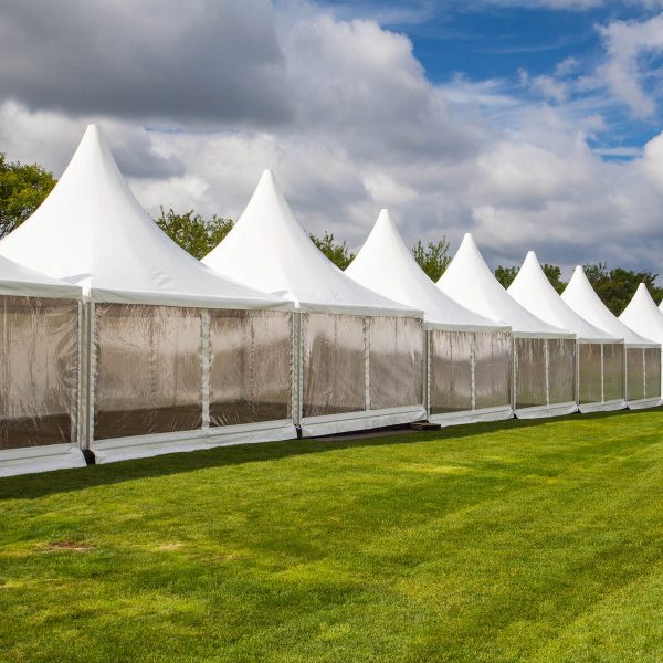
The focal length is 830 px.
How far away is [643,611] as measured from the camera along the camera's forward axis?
463 cm

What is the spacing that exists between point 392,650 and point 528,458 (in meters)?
7.52

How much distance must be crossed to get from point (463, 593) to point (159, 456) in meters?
6.22

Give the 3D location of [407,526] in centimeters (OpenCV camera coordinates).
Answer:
(61, 157, 669)

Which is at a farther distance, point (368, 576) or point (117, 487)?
point (117, 487)

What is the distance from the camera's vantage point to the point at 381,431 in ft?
47.8

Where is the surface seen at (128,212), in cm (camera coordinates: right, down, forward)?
(-285, -167, 1168)

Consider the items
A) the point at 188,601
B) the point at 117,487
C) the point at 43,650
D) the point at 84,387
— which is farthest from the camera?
the point at 84,387

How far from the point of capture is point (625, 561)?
5738 millimetres

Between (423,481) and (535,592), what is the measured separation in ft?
13.1

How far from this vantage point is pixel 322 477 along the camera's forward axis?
9.00 m

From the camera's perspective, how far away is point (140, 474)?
9.02 metres

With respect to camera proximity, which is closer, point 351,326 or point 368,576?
point 368,576

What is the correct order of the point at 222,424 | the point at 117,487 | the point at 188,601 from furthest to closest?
the point at 222,424 > the point at 117,487 > the point at 188,601

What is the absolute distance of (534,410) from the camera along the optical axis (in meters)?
19.1

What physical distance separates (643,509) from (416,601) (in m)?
3.75

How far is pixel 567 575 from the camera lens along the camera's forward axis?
534 centimetres

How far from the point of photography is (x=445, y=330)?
16328 mm

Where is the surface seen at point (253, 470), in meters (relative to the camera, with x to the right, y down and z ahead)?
(-0.88, 1.57, 9.43)

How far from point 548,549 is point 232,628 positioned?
8.87 feet

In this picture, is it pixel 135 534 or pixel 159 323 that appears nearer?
pixel 135 534

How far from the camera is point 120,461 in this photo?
32.5 feet

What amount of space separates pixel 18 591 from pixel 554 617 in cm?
303
